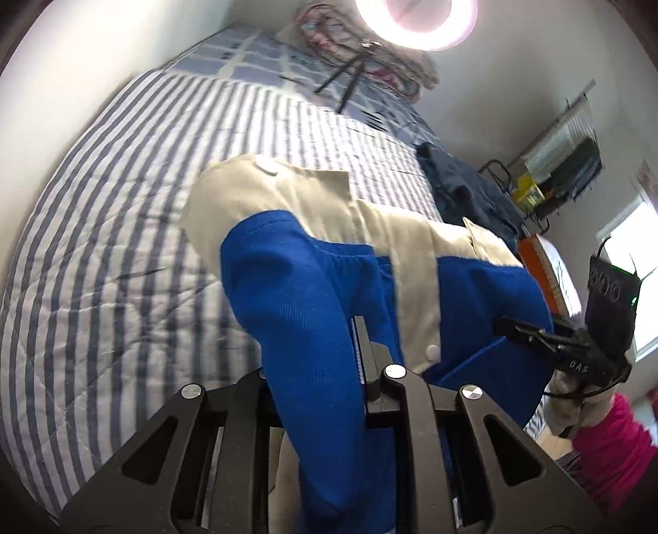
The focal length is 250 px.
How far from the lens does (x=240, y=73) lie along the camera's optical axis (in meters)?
0.437

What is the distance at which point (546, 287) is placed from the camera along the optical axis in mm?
1294

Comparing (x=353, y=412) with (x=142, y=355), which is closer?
(x=353, y=412)

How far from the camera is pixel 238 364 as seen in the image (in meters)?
0.167

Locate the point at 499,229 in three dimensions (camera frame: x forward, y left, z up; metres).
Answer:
(0.479, -0.381, 0.068)

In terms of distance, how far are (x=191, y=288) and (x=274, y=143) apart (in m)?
0.242

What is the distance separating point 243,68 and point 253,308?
642 mm

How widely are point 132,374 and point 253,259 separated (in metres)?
0.140

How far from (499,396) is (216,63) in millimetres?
780

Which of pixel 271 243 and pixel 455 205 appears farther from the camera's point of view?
pixel 455 205

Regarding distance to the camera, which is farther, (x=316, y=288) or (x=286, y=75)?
(x=286, y=75)

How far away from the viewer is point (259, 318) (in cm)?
7.7

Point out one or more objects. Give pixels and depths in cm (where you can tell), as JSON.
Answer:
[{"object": "striped quilt", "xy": [103, 255]}, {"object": "garment", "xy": [312, 279], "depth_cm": 8.7}]

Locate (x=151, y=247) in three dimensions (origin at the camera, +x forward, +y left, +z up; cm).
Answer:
(17.2, 14.8, 0.9)

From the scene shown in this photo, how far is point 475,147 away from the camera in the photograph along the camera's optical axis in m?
1.833

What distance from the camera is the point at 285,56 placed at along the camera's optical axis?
2.132 feet

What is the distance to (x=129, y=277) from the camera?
0.498 feet

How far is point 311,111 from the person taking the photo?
1.426 feet
